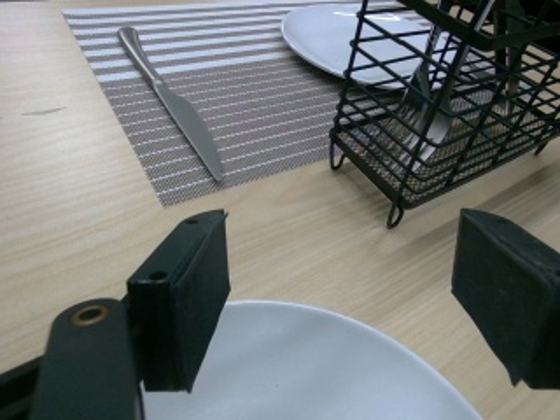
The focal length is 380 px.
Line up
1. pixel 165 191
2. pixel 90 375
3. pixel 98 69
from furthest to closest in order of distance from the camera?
pixel 98 69 > pixel 165 191 > pixel 90 375

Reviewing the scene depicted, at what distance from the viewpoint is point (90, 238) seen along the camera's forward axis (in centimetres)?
21.4

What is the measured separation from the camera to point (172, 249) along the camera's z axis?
8.1 cm

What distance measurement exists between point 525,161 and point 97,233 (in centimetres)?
33.7

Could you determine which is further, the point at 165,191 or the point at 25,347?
the point at 165,191

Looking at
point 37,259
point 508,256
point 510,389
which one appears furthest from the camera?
point 37,259

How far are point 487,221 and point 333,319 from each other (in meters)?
0.097

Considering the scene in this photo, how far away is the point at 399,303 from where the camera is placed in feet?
0.673

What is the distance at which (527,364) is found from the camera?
68mm

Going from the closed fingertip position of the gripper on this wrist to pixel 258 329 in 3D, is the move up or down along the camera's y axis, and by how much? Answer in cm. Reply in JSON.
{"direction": "down", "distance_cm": 4.6}

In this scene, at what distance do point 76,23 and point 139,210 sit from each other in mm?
261

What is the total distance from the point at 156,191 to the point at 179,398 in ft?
0.428

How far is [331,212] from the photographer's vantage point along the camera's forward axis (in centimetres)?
24.7

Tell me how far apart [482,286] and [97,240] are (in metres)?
0.195

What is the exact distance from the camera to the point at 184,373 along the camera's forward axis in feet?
0.240

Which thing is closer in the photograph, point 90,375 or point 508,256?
point 90,375

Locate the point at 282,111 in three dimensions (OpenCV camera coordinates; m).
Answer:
(0.003, -0.083, 0.319)

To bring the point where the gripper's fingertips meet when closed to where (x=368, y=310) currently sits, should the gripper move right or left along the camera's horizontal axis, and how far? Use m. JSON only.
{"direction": "right", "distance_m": 0.028}

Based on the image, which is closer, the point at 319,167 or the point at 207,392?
the point at 207,392

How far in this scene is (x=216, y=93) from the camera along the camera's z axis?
1.070 feet

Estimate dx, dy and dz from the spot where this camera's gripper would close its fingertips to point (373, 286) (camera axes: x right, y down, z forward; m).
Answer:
(0.033, 0.037, 0.100)

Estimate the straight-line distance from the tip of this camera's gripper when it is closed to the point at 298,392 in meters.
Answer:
0.085

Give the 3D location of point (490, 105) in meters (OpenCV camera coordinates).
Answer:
(0.112, -0.055, 0.191)

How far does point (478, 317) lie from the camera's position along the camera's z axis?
0.284ft

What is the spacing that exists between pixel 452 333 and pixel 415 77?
0.146 metres

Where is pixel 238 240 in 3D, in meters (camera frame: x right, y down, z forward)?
(-0.023, 0.018, 0.224)

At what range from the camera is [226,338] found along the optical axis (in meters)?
0.164
